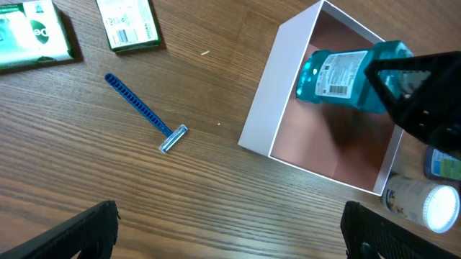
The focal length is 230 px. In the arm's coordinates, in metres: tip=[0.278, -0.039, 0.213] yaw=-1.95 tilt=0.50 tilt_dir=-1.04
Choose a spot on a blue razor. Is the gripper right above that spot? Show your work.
Blue razor: pixel (173, 136)
Going straight down, the gripper lands at: (175, 144)
Offset right in the image ≈ -0.003 m
Offset up in the image ≈ 0.012 m
Image right, in the arm's axes = (cos(yaw), sin(yaw)) = (cos(-1.95), sin(-1.95)) = (-0.370, -0.929)
Image up, in the arm's axes = (-sin(yaw), cos(yaw)) = (0.929, -0.370)
Move = offset right · image right + offset up · image up = -0.003 · (-0.370, -0.929) + 0.012 · (0.929, -0.370) = (0.012, -0.002) m
Target = tip + move = (0.278, -0.039) + (0.012, -0.002) = (0.290, -0.041) m
Distance to move = √(0.012² + (-0.002)²) = 0.012 m
Lined up (within 0.02 m)? 0.012 < 0.02, so yes
